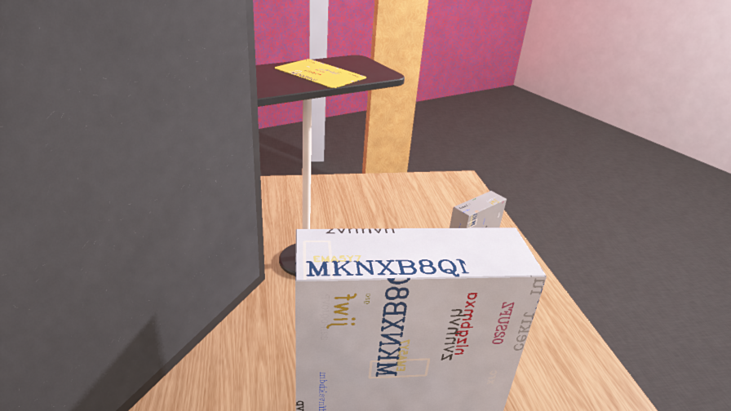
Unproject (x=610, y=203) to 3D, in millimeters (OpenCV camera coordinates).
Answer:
(1181, -10, 2470)

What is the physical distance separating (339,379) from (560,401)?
0.858ft

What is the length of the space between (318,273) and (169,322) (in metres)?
0.129

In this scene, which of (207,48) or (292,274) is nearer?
(207,48)

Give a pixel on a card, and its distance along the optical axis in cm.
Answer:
(321, 73), 54.3 cm

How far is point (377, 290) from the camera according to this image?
33.0cm

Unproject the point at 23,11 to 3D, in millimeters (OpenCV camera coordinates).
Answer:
(-147, -83, 221)

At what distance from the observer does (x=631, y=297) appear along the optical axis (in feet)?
6.156

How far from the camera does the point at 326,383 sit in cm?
37.2

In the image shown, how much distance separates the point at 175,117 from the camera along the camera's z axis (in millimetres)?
321

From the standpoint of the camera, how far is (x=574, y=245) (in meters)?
2.137

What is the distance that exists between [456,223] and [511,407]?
10.05 inches

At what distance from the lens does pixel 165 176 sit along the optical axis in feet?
1.074

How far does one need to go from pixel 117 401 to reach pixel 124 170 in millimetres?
162

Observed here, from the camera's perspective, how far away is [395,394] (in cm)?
38.7

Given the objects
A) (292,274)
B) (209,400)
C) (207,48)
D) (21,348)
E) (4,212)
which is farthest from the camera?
(292,274)

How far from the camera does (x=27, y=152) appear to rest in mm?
240

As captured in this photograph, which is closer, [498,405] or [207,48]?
[207,48]
